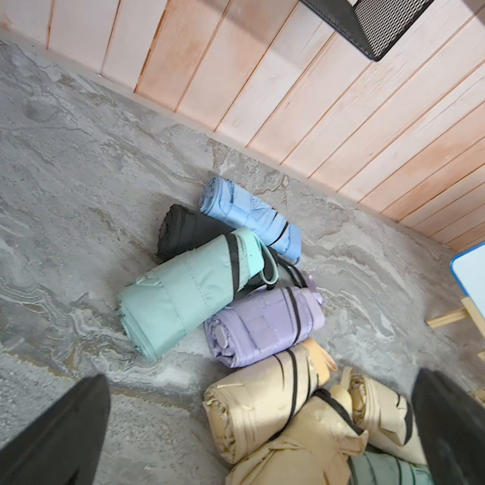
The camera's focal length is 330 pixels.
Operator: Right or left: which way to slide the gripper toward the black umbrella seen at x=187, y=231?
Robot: left
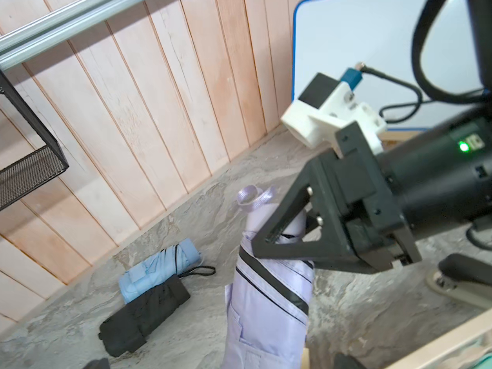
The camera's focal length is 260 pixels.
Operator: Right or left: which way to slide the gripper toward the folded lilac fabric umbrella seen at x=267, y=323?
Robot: right
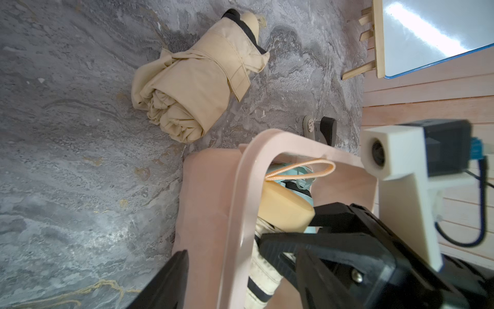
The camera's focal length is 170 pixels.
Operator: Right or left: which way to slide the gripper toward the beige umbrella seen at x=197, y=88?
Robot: left
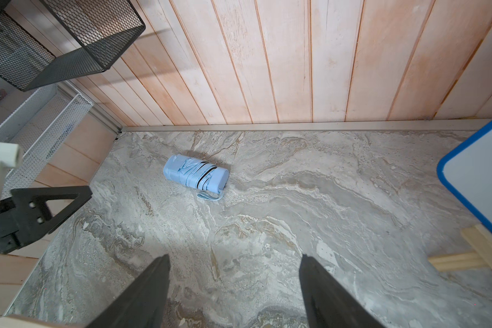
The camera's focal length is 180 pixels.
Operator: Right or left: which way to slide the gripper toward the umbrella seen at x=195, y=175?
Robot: left
